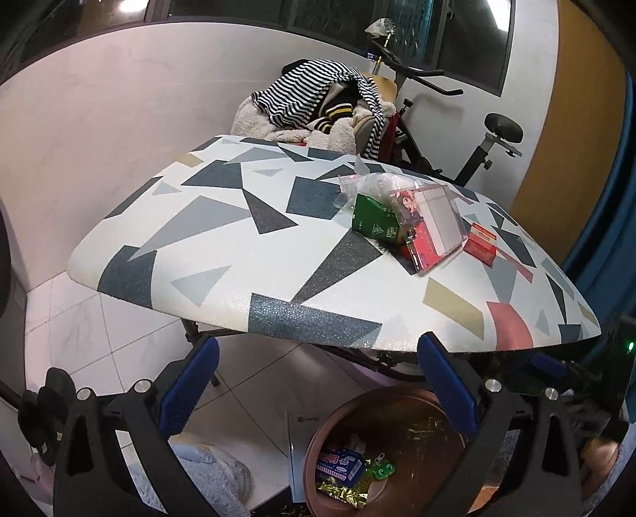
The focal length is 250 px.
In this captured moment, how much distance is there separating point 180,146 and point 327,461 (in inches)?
48.35

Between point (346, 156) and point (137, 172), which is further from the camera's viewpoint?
point (137, 172)

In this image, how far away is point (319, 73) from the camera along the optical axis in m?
0.766

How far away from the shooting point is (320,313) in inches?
8.33

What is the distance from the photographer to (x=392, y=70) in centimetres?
121.2

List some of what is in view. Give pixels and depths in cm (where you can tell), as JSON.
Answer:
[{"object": "crumpled clear bag", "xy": [374, 183]}, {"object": "green carton", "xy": [374, 220], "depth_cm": 29.8}, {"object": "blue curtain", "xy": [612, 199]}, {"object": "exercise bike", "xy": [503, 127], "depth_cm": 69.7}, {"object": "brown round bin", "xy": [394, 453], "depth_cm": 39.0}, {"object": "red card", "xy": [427, 224], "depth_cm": 29.4}]

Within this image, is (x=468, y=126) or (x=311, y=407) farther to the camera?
(x=468, y=126)

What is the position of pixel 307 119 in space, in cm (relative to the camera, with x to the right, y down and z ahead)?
(-3.5, -57.9, 85.8)

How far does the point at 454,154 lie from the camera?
118.0 centimetres

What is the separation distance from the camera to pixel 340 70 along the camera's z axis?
2.458ft

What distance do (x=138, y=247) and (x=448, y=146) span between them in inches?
60.79

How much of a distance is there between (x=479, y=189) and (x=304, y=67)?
1137mm

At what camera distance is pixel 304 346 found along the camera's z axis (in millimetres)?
724

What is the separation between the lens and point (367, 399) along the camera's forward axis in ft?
1.004

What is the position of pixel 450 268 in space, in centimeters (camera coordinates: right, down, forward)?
(18.2, 0.5, 29.8)

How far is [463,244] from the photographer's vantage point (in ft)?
1.163

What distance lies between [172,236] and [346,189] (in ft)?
0.875

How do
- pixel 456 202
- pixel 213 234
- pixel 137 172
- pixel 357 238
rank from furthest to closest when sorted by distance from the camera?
pixel 137 172, pixel 456 202, pixel 357 238, pixel 213 234
